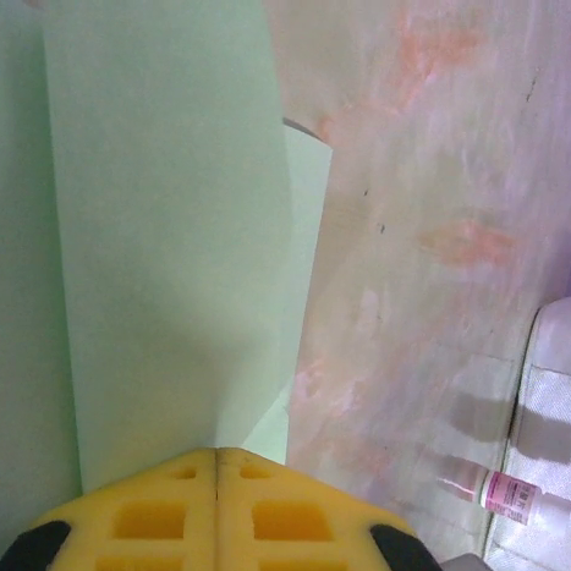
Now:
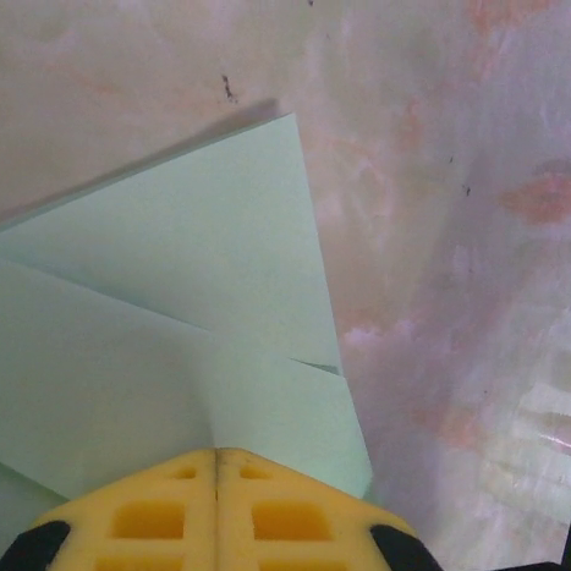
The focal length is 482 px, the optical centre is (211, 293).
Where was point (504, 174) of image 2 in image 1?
[422, 213]
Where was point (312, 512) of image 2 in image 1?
on the gripper
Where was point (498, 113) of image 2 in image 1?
[420, 146]
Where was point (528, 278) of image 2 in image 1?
[438, 325]
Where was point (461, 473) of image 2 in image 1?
hidden
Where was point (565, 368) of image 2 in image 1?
[466, 416]
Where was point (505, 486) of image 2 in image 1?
hidden
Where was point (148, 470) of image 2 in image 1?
moved
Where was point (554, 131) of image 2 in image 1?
[473, 175]
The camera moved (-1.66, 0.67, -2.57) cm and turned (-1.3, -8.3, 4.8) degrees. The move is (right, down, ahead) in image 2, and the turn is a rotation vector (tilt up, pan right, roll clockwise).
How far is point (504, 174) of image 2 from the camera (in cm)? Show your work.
In image 1: (422, 213)
Lens distortion: small
Without the rotation = (422, 213) rotated by (1.3, 8.3, -4.8) degrees = (504, 173)
Parallax in y = 173 - 174 = -1 px, too small to triangulate
Depth ≈ 17.5 cm
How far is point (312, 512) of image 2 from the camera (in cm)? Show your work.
In image 1: it moves with the camera, so can't triangulate
Depth ≈ 7.0 cm
